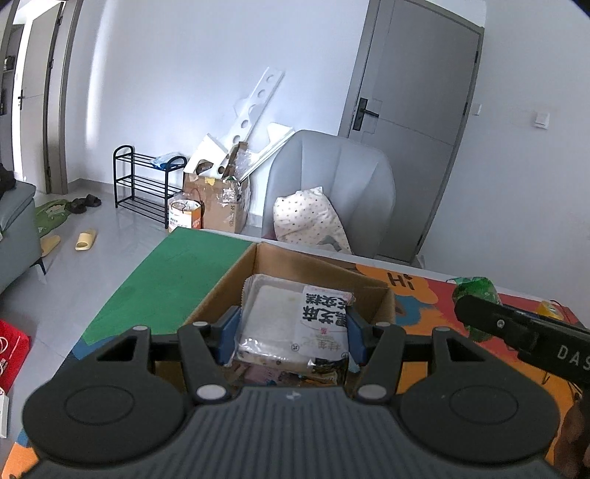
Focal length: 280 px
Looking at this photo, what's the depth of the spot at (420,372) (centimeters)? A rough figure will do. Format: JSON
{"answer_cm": 30}
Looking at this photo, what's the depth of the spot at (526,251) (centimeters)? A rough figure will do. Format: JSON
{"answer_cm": 89}
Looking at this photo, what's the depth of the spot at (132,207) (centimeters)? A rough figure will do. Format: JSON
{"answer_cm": 200}
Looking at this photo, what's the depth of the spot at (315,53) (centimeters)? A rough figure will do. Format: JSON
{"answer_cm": 150}
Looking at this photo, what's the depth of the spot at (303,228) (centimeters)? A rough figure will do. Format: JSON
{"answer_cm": 95}
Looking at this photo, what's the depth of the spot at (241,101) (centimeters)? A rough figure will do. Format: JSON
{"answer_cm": 164}
